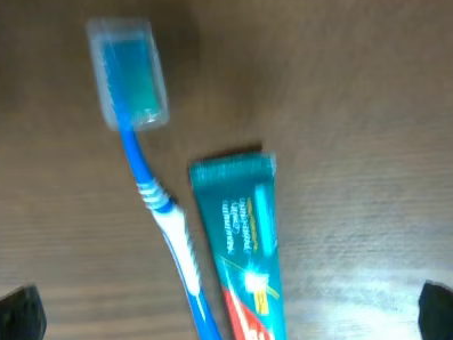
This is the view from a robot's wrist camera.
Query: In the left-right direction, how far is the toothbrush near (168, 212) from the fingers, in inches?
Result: 0.9 inches left.
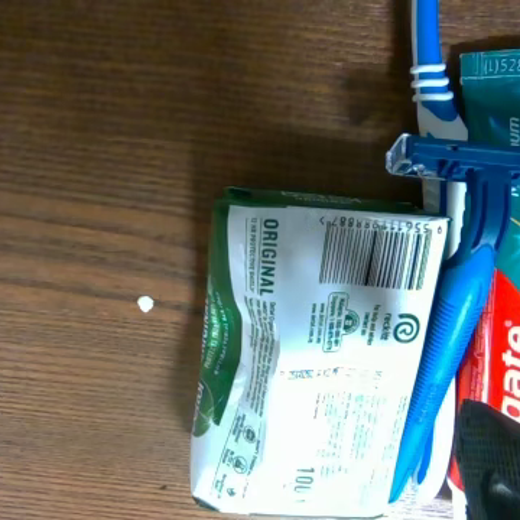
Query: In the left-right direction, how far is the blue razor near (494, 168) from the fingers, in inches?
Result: 2.6 inches right.
